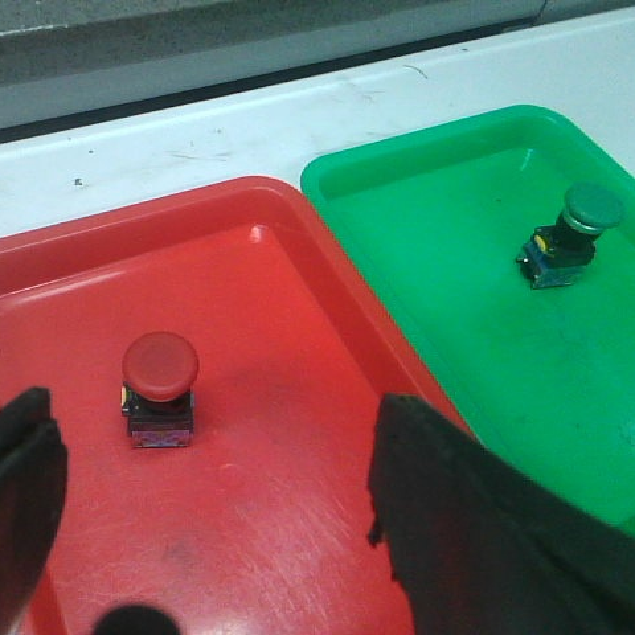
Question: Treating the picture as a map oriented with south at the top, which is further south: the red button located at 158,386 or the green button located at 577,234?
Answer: the green button

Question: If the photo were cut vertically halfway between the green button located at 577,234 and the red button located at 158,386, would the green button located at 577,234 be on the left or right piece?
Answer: right

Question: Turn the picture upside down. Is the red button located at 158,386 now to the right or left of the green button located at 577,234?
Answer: right

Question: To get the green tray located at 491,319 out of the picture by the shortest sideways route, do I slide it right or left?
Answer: right

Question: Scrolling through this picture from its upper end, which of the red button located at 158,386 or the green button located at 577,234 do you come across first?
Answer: the green button

